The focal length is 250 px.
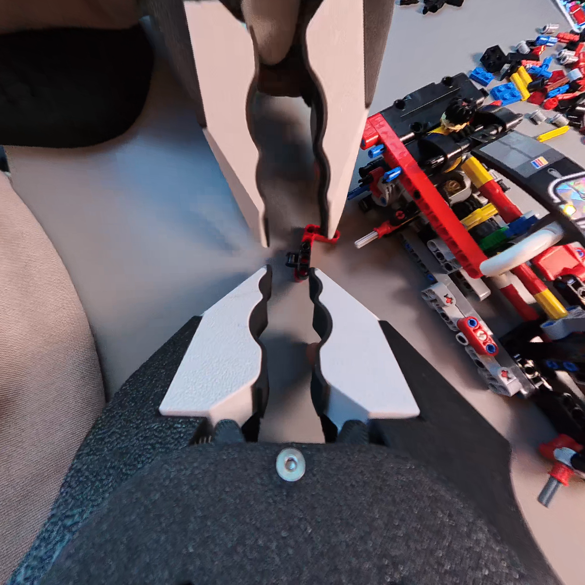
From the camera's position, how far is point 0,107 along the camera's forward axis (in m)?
0.17

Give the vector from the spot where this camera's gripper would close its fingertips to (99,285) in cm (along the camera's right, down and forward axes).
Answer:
(-12.9, 1.0, 1.2)

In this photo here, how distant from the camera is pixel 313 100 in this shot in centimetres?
12.1

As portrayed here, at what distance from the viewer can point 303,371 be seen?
0.15m

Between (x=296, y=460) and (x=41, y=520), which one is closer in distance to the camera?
(x=296, y=460)

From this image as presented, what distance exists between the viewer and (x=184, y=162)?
18.3cm

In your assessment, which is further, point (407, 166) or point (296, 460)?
point (407, 166)

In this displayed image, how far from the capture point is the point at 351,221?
0.17 meters

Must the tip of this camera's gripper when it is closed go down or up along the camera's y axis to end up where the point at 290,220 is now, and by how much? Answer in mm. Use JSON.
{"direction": "up", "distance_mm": 37}

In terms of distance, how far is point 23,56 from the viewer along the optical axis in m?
0.18

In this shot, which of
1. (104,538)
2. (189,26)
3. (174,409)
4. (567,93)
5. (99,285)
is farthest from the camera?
(567,93)

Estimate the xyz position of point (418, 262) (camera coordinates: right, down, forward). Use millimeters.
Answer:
(82, -19, 159)

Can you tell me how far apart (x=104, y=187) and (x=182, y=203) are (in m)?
0.06

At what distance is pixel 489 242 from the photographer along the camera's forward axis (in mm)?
138

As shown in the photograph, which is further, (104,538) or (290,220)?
(290,220)

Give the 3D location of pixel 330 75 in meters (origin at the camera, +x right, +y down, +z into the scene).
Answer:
(0.017, -0.095, 0.107)

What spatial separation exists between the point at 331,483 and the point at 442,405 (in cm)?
3.7

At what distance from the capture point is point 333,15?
9.9 centimetres

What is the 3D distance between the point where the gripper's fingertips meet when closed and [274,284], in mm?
19

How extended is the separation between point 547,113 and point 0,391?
38.8 centimetres

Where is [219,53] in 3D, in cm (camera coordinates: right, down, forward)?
(-3.0, -9.8, 10.1)

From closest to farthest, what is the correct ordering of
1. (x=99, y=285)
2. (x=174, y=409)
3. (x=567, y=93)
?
(x=174, y=409) < (x=99, y=285) < (x=567, y=93)

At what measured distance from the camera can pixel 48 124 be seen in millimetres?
174

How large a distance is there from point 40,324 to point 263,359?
15.2cm

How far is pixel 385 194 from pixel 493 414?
147 mm

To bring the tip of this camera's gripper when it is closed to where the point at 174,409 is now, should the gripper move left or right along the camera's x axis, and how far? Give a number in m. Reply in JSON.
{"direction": "left", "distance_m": 0.030}

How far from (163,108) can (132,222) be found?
0.322ft
